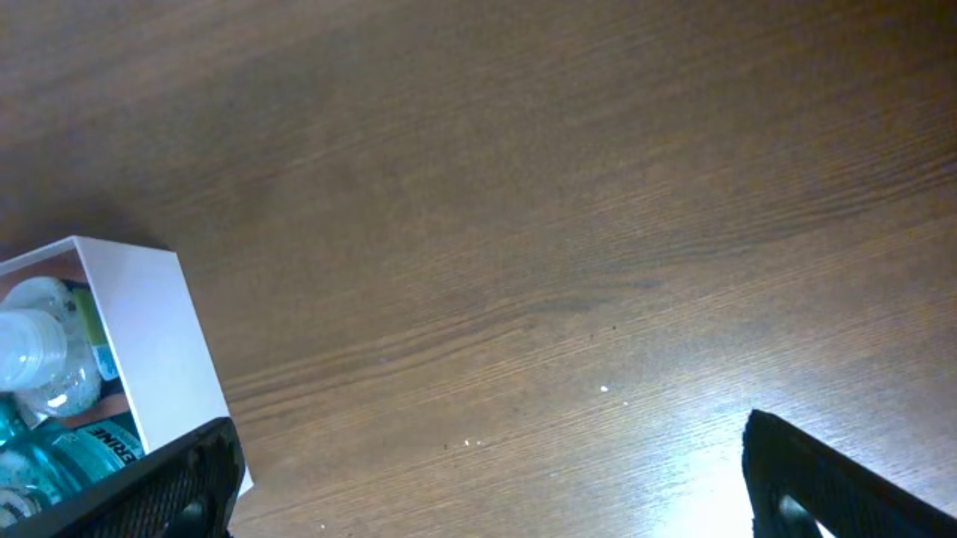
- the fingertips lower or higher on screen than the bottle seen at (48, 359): lower
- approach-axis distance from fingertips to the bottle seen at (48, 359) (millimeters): 139
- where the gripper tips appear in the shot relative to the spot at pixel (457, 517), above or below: above
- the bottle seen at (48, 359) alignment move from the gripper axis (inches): 9.0 left / 3.1 down
